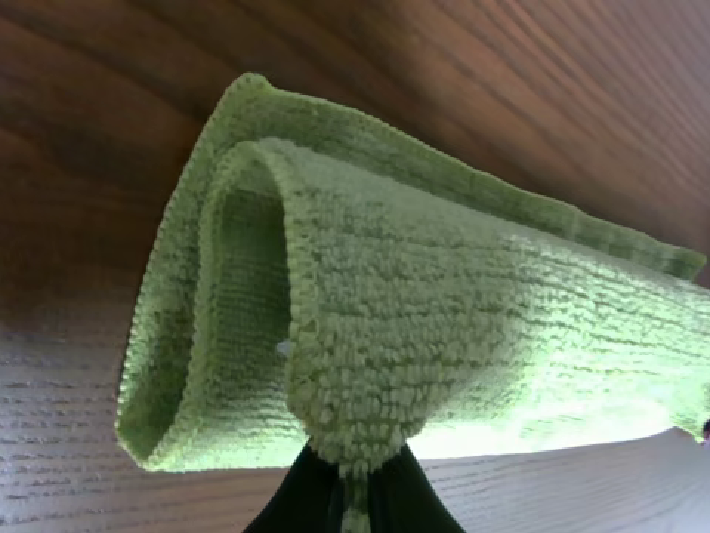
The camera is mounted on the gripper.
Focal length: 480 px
Question: In terms of distance from the camera, does point (343, 107) exceed point (589, 480)? (yes/no)
Answer: no

Question: Point (169, 125) — depth, in cm?
Answer: 10.8 centimeters

Question: Tell me the distance from the camera to point (660, 129). Report lengths in cm.
Answer: 24.5 centimeters

Question: How much distance separates the camera from point (89, 126), in cm?
Answer: 9.9 centimeters

Question: Work out whether point (114, 91) or point (644, 82) is the more distant one.
Answer: point (644, 82)

